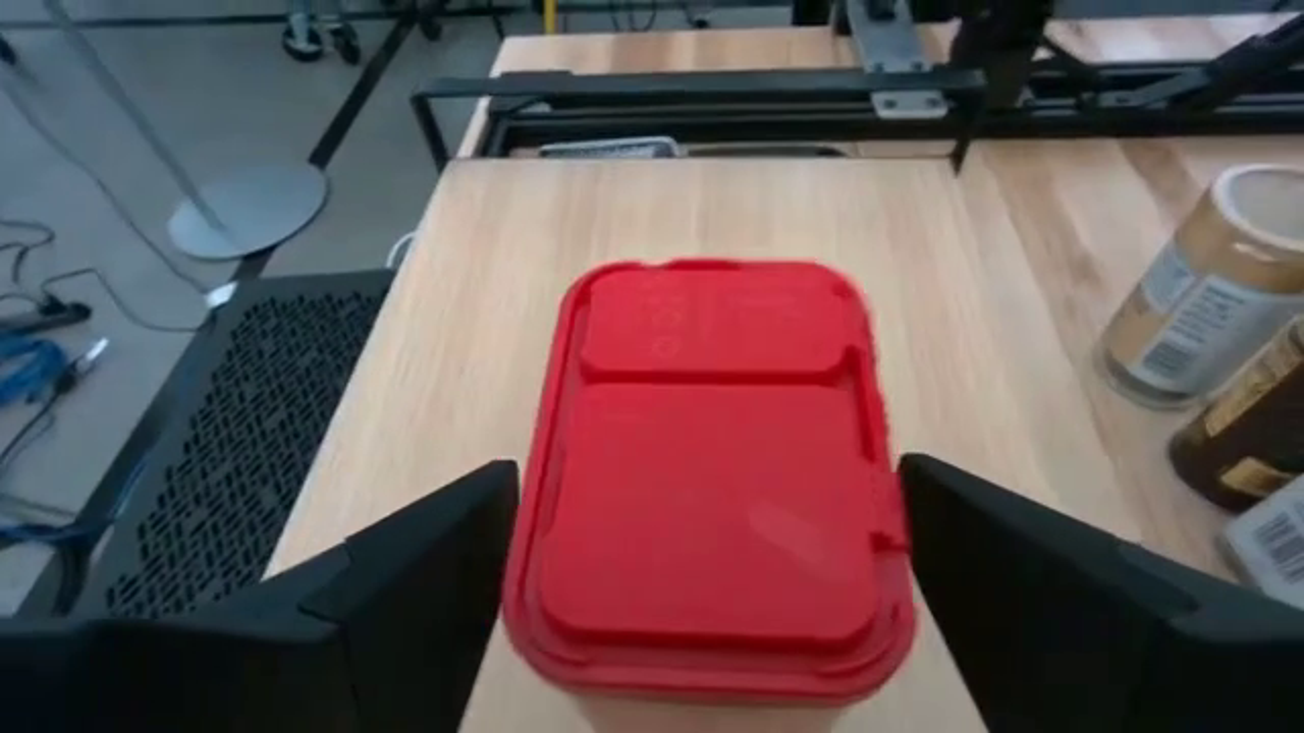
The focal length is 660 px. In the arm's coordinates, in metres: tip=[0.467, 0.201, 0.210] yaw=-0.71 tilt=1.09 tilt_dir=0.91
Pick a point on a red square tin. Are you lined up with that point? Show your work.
Red square tin: at (714, 479)
Going straight down, the gripper lands at: (718, 488)
Gap right in the picture ~ 0.000 m
Gap up in the picture ~ -0.013 m
Picture right, in the arm's axes = (cos(yaw), sin(yaw)) = (cos(-0.71), sin(-0.71)) = (0.758, -0.652)
Picture up, in the arm's axes = (-sin(yaw), cos(yaw)) = (0.652, 0.758)
Move = gap right * picture right + gap up * picture up = 0.000 * (0.758, -0.652) + (-0.013) * (0.652, 0.758) = (-0.008, -0.010) m
New position = tip + move = (0.467, 0.201) + (-0.008, -0.010) = (0.459, 0.191) m
Length of the move = sqrt((-0.008)**2 + (-0.010)**2) = 0.013 m
Lined up (within 0.02 m)? 0.013 < 0.02, so yes
